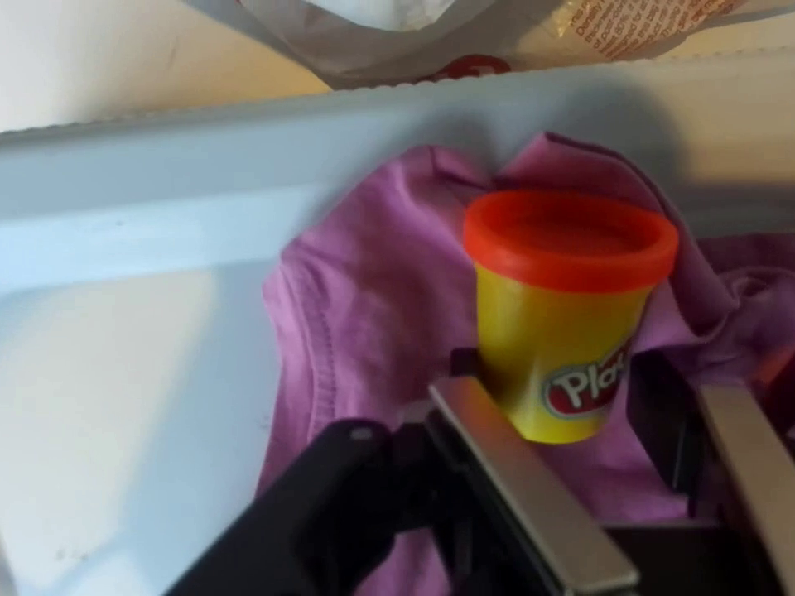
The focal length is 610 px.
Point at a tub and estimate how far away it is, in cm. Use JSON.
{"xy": [550, 331], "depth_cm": 13.4}
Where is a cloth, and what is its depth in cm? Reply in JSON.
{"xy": [388, 273], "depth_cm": 17.5}
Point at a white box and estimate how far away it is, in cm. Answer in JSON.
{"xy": [122, 198], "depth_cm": 17.2}
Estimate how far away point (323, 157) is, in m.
0.174
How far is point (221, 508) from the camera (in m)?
0.201
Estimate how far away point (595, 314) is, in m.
0.132
